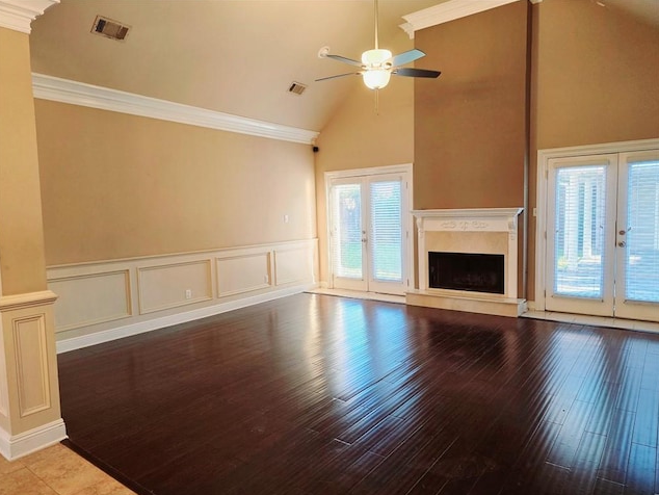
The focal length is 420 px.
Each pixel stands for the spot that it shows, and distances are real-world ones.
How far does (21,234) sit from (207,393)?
183 cm

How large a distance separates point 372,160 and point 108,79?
4077 mm

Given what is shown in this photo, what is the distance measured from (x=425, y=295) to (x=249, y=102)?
397 cm

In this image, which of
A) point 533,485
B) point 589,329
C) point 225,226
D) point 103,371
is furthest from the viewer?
point 225,226

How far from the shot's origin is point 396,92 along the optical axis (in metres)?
6.75

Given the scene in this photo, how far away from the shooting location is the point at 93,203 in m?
4.85

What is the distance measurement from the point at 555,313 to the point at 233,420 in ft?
15.1

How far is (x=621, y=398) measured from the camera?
321 centimetres

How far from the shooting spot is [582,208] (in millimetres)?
5373

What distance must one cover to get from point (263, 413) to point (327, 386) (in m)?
0.66

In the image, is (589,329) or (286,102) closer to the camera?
(589,329)

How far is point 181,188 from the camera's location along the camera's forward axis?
5809 mm

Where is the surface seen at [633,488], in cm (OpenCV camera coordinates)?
(160, 126, 220)

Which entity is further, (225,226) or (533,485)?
(225,226)

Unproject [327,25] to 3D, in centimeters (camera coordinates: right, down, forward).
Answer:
(-2, -301, 568)

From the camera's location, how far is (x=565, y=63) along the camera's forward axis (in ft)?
17.7

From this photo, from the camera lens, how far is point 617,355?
411 centimetres

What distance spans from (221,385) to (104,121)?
135 inches

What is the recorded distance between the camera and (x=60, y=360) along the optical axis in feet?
14.5

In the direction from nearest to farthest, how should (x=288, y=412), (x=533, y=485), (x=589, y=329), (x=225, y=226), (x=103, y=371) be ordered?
(x=533, y=485) < (x=288, y=412) < (x=103, y=371) < (x=589, y=329) < (x=225, y=226)

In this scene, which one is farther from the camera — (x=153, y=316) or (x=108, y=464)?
(x=153, y=316)

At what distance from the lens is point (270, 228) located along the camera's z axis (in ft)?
23.7

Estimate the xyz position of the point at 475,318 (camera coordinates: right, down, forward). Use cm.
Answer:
(197, 96, 567)
